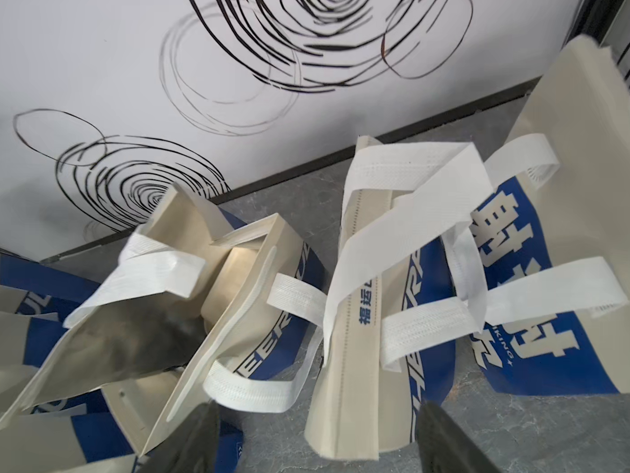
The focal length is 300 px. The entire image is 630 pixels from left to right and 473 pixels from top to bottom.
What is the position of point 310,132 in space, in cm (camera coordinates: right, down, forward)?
(-0.8, -17.2, 54.1)

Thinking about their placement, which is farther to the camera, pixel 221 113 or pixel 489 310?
pixel 221 113

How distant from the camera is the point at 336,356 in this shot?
0.17 metres

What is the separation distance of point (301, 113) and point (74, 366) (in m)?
0.43

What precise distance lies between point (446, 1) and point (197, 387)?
49.9 centimetres

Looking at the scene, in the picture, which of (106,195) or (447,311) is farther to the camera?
(106,195)

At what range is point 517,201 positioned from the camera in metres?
0.25

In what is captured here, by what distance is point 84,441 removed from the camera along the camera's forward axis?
299 mm

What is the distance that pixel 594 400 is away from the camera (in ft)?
1.05

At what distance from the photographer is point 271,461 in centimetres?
40.8

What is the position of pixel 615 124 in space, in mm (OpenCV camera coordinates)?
(169, -59, 169)

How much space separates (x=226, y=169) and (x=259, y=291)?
0.41 meters

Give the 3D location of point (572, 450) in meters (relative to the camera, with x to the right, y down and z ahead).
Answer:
(0.276, 0.214, 0.313)

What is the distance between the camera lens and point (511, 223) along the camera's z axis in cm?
25.5

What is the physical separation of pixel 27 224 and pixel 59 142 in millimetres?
287

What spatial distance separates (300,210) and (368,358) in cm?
37.7

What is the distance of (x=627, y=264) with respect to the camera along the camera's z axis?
0.15 metres

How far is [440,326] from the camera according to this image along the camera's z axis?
196 mm

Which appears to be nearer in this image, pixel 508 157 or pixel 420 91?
pixel 508 157

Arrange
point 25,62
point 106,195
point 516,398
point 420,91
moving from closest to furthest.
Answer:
point 516,398 → point 25,62 → point 420,91 → point 106,195

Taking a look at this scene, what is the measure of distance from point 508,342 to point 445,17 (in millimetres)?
387

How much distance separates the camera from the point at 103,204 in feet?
2.09

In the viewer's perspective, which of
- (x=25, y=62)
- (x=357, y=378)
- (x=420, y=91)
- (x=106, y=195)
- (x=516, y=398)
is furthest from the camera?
(x=106, y=195)
